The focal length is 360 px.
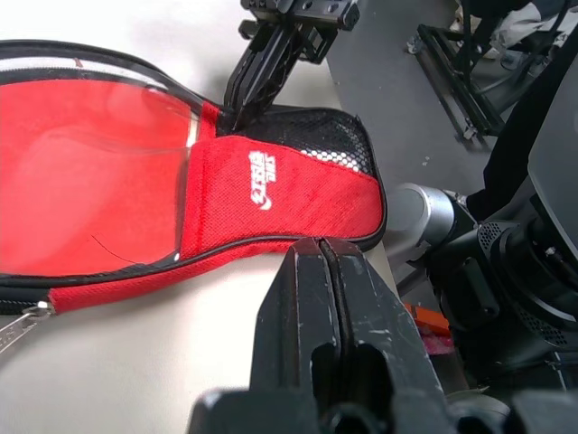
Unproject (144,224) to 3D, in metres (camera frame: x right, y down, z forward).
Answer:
(-0.077, 0.003, 0.189)

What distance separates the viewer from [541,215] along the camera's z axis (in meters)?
0.259

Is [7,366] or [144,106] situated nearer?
[7,366]

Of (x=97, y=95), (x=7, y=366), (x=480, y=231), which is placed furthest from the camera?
(x=480, y=231)

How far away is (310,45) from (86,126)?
149mm

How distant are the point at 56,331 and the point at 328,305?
0.161 metres

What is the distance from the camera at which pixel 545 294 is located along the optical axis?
25.6 cm

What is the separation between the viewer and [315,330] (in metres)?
0.061

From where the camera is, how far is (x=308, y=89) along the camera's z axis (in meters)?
0.311

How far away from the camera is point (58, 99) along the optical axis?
212 mm

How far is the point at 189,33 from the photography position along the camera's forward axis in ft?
1.065

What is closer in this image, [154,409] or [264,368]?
[264,368]

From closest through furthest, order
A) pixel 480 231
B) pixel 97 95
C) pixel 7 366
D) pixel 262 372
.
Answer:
pixel 262 372, pixel 7 366, pixel 97 95, pixel 480 231

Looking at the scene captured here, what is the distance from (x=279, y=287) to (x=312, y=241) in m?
0.020

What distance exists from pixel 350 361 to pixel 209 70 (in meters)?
0.286

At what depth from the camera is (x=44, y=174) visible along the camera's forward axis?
0.189 metres

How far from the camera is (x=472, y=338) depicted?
311 mm

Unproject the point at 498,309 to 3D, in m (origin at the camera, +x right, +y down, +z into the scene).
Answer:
(0.166, 0.072, 0.280)

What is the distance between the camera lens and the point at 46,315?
15.9cm

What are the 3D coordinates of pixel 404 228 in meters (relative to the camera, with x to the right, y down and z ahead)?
(0.117, 0.009, 0.363)

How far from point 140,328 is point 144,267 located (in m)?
0.033

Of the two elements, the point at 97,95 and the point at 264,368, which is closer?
the point at 264,368

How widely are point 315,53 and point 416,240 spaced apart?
0.209 metres
